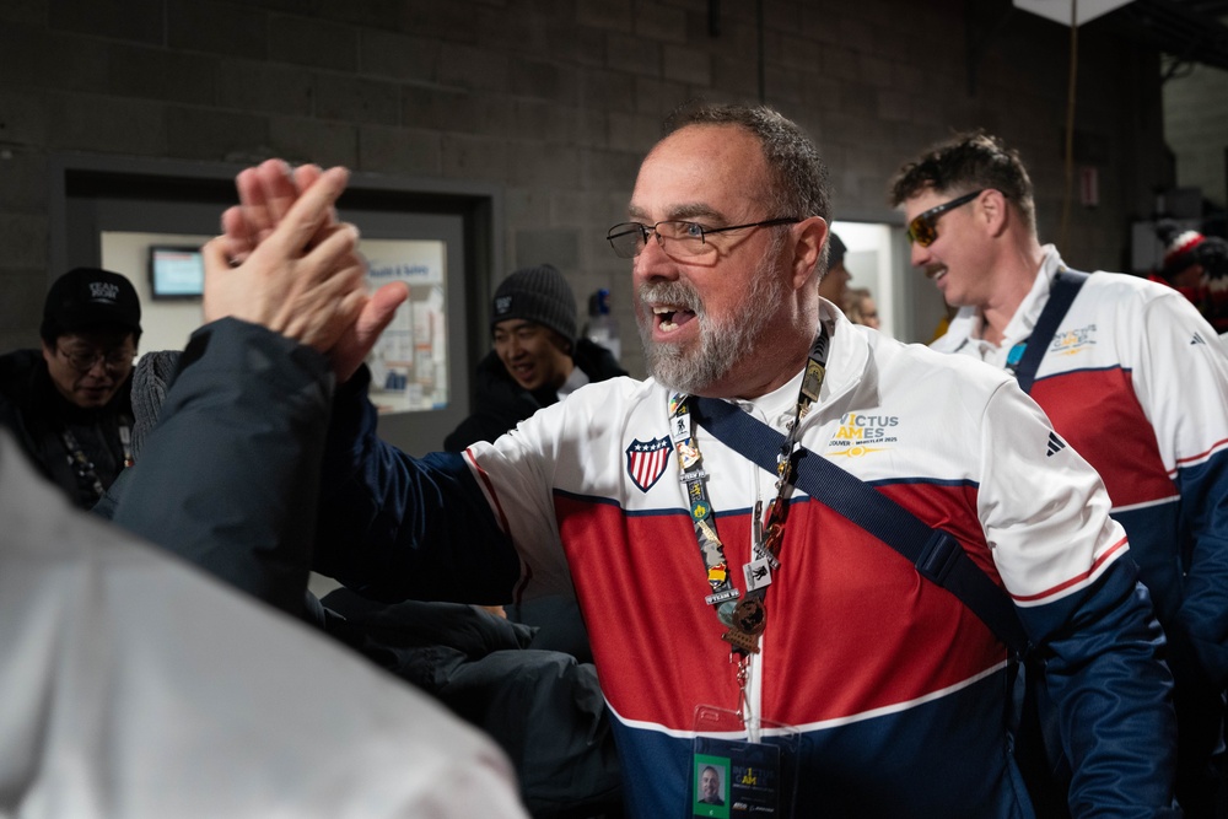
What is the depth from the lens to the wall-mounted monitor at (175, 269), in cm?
468.8
